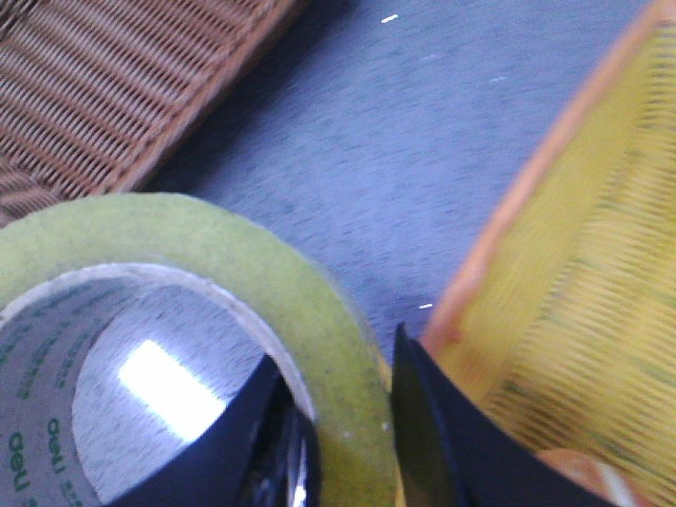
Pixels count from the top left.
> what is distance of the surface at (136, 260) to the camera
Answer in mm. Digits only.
104
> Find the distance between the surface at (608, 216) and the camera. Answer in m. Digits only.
0.323
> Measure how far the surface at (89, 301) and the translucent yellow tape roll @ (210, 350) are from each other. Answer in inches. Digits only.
8.2
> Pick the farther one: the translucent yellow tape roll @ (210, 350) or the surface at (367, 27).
surface at (367, 27)
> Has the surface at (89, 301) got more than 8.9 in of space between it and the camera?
no
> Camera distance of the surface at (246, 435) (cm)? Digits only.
7.8
